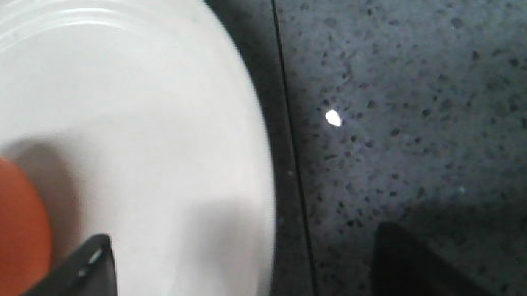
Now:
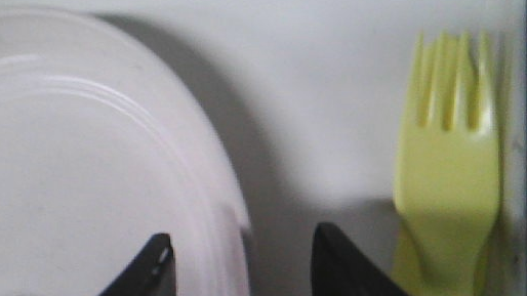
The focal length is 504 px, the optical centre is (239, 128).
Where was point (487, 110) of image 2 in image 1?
out of view
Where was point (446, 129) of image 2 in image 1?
out of view
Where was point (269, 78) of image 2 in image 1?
out of view
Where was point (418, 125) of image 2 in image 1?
out of view
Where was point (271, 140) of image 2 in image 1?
out of view
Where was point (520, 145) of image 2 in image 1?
out of view
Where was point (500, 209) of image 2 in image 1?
out of view
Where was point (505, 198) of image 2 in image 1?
out of view
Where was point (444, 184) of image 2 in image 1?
out of view
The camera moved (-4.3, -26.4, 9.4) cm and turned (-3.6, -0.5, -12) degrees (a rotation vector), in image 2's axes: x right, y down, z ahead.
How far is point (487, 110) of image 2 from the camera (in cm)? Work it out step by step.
Match in image 1: out of view, so can't triangulate
Depth ≈ 12.5 cm
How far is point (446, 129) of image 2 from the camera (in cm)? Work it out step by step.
Match in image 1: out of view, so can't triangulate
Depth ≈ 12.9 cm
